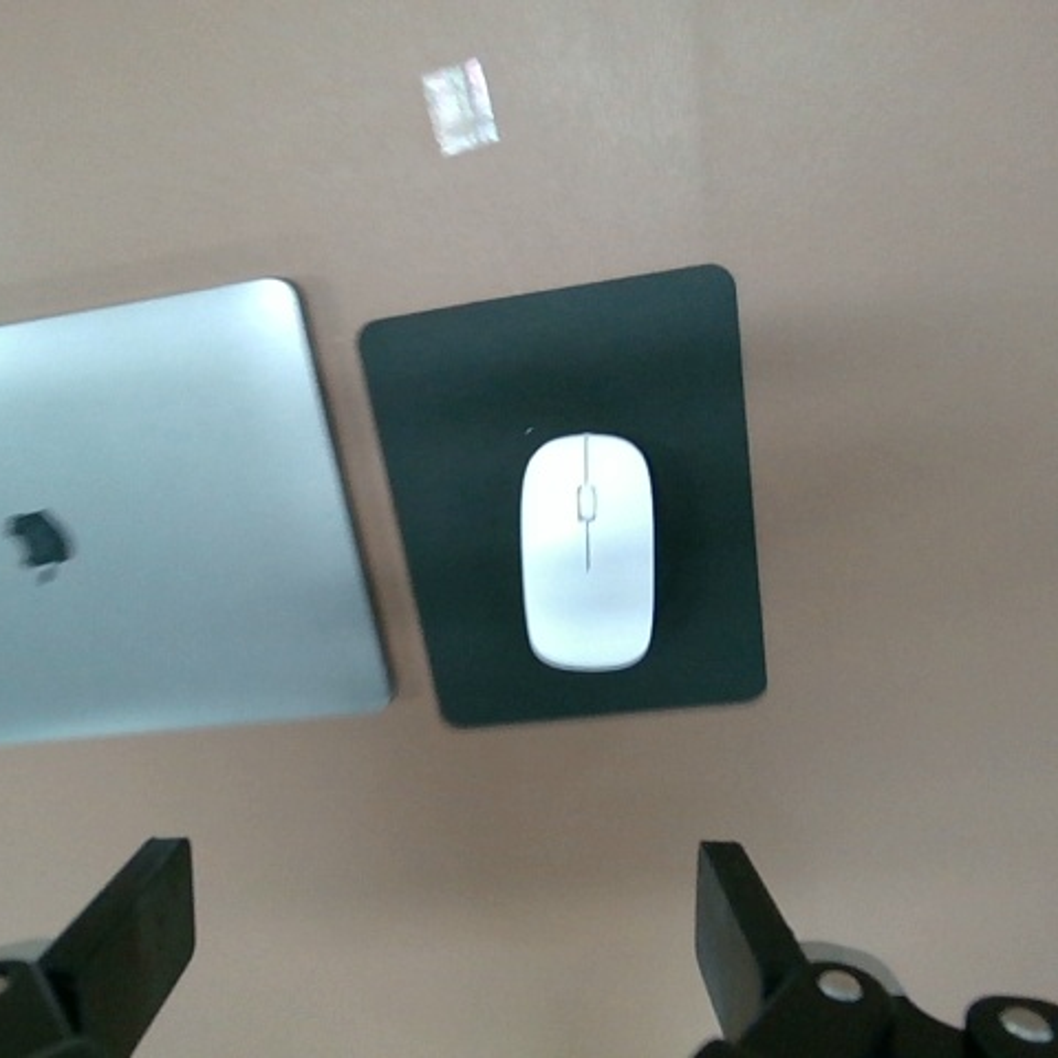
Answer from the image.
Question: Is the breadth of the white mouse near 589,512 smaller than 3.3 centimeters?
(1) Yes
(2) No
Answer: 2

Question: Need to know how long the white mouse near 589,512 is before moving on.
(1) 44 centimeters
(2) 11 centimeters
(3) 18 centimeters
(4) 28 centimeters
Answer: 2

